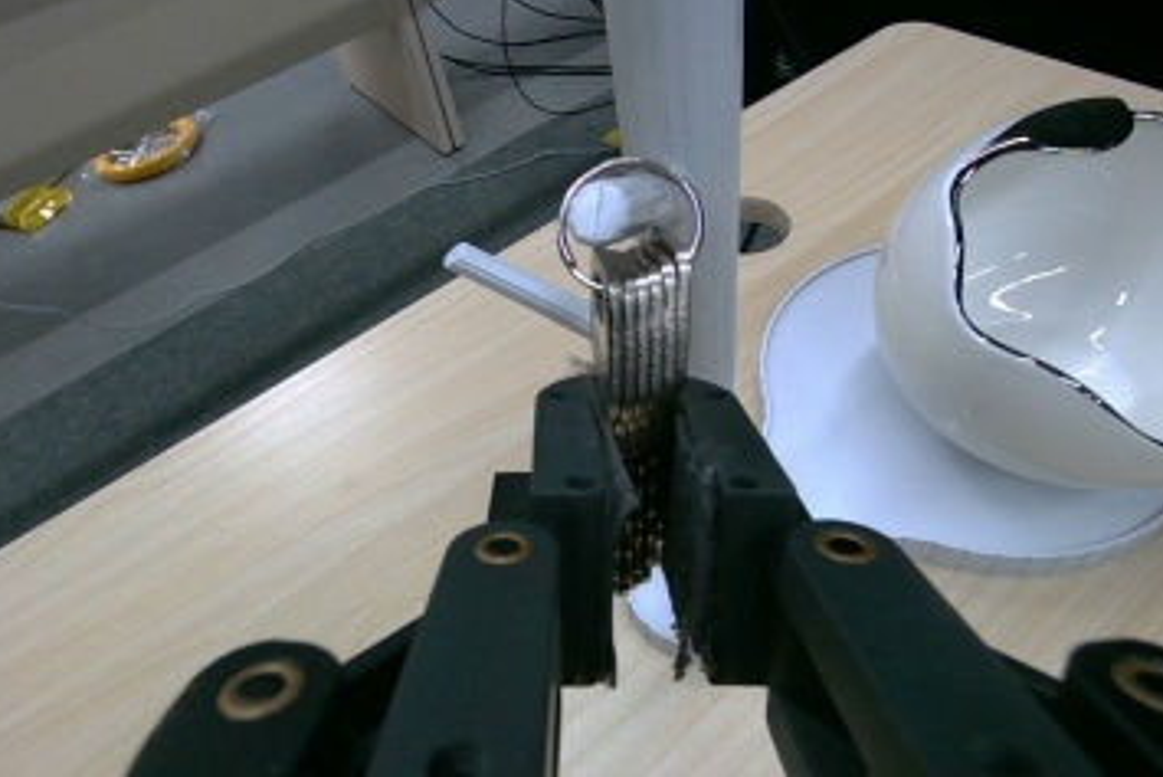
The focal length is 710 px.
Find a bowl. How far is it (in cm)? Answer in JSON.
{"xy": [1072, 286], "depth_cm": 27.7}
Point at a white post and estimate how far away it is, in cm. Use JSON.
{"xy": [673, 27], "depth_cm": 11.7}
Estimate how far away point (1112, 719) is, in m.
0.05
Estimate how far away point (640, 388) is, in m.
0.11
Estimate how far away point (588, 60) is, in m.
1.72
